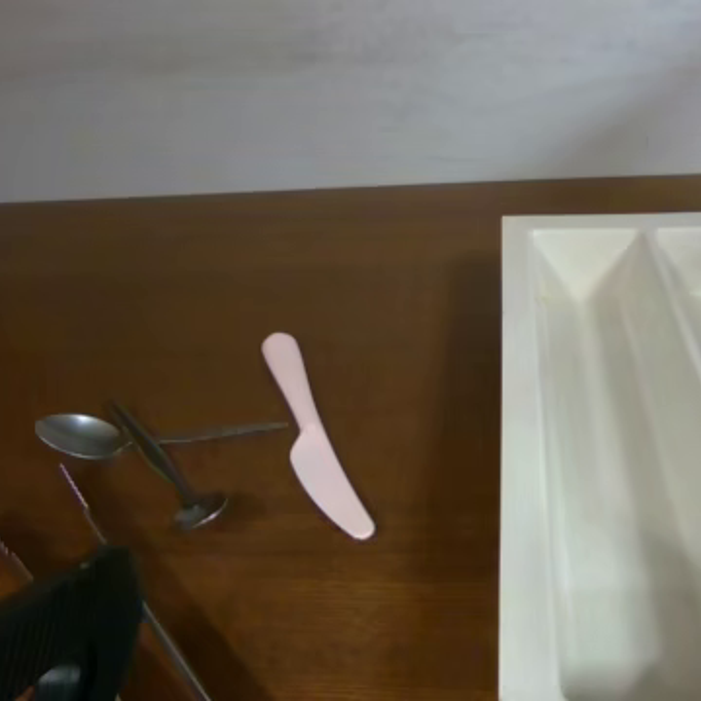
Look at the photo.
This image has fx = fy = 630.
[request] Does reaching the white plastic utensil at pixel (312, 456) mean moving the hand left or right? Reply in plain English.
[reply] The white plastic utensil at pixel (312, 456)? left.
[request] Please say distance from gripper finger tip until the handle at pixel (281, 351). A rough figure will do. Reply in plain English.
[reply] Around 13 inches, I'd say.
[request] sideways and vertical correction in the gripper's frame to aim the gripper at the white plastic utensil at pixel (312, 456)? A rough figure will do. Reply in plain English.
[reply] Go 3 inches to the left and 5 inches down.
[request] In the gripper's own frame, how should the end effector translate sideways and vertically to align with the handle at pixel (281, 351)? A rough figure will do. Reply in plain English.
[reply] In the gripper's frame, pointing the fingers straight at the handle at pixel (281, 351) calls for a shift of 4 inches to the left and 4 inches down.
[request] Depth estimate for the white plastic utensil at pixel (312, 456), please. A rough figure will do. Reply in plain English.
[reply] About 13 inches from the camera.
